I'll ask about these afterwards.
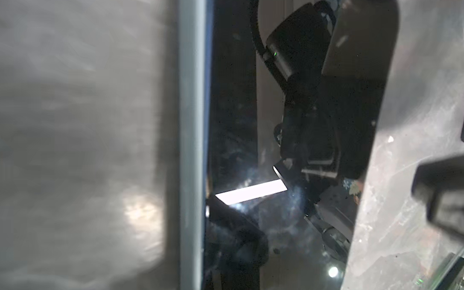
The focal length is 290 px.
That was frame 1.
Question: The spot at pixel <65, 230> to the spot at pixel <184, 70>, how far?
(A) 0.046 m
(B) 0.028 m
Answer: A

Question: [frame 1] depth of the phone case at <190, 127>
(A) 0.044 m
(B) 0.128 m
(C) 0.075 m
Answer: C

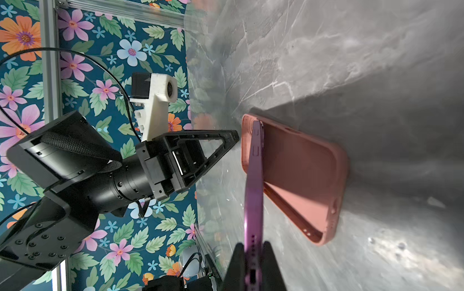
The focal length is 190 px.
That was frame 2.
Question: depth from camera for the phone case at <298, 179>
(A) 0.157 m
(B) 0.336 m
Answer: A

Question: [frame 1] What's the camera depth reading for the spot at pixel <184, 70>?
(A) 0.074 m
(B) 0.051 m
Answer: A

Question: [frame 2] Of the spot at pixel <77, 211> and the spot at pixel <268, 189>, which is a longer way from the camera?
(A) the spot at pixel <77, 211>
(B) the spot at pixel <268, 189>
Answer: A

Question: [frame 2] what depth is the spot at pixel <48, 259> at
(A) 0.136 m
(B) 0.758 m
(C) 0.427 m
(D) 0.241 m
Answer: D

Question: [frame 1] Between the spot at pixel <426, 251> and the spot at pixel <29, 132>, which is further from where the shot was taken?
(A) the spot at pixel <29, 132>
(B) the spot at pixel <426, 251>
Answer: B

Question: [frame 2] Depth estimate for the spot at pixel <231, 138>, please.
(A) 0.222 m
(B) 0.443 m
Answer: A

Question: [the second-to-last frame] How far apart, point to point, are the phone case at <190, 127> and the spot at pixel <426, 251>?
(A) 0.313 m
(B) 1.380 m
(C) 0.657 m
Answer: A

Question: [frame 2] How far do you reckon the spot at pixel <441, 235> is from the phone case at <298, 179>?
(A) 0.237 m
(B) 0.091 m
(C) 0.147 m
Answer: B

